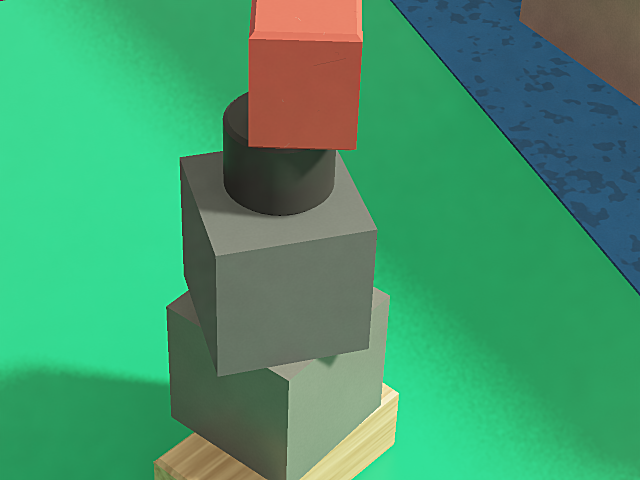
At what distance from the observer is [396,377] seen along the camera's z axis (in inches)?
20.00

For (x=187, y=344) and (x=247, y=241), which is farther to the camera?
(x=187, y=344)

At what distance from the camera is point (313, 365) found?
0.411 meters

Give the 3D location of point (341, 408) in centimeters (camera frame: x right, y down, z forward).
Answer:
(0.6, 5.0, 43.9)

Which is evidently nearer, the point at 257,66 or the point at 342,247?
the point at 257,66

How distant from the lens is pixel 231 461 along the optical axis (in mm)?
441

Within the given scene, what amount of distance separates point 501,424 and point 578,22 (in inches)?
9.11

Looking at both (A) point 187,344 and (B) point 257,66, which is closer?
(B) point 257,66

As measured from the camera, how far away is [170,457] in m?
0.442

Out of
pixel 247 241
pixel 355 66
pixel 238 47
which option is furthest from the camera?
pixel 238 47

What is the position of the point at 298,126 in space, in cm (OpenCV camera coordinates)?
(-0.5, -2.8, 36.8)

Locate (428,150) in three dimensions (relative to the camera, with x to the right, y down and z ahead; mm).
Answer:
(45, -37, 610)

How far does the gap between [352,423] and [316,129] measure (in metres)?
0.117

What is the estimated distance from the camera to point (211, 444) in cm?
44.6

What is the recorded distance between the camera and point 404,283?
0.546m

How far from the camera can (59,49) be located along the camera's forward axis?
660 mm

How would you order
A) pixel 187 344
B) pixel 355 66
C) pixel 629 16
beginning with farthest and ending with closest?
pixel 629 16 > pixel 187 344 > pixel 355 66

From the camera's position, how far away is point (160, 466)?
1.446 ft

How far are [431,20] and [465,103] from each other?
0.066 m

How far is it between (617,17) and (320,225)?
289 millimetres

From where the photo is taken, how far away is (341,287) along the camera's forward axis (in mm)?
396

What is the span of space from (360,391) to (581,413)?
0.308 feet

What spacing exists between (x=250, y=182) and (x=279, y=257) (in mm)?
21
